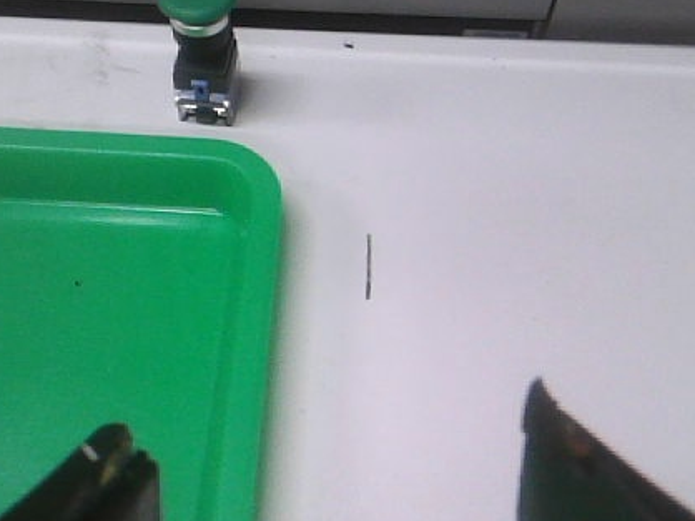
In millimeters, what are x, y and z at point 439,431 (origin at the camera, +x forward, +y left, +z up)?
(350, -39, -73)

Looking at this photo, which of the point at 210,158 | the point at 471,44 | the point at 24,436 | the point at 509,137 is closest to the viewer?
the point at 24,436

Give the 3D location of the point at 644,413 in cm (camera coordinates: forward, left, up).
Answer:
(35.9, -12.7, -6.6)

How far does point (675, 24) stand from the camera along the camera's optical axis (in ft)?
1.602

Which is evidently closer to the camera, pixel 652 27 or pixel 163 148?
pixel 163 148

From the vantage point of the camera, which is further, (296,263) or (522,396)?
(296,263)

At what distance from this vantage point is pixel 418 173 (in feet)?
1.406

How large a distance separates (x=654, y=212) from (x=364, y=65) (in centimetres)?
17.6

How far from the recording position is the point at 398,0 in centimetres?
47.9

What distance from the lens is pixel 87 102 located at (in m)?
0.444

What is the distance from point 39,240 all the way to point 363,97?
189mm

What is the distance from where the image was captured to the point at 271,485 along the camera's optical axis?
332 millimetres

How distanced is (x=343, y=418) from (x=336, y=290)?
0.064m

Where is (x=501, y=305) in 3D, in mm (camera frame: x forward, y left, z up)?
(386, -72, -21)

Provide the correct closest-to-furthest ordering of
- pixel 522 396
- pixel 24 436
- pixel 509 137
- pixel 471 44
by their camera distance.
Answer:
pixel 24 436 → pixel 522 396 → pixel 509 137 → pixel 471 44

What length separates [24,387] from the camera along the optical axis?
348 millimetres

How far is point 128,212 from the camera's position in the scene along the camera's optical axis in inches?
15.80

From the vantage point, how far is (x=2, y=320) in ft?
1.197

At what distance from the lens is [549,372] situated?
369 mm

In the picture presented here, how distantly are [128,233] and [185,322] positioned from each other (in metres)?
0.058

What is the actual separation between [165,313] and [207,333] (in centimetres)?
2.2

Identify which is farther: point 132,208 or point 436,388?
point 132,208
